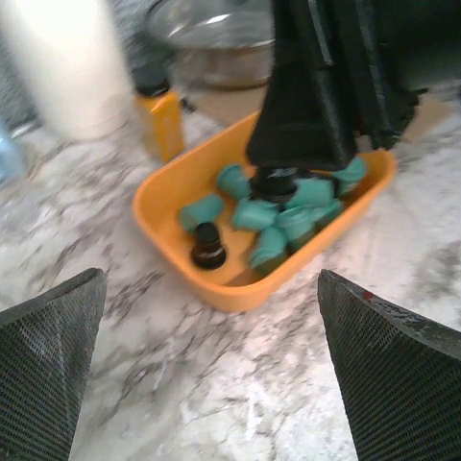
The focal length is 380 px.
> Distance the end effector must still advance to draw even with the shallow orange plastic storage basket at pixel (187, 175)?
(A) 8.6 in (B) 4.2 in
A
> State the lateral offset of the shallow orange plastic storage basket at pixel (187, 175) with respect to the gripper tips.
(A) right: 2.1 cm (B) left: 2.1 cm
B
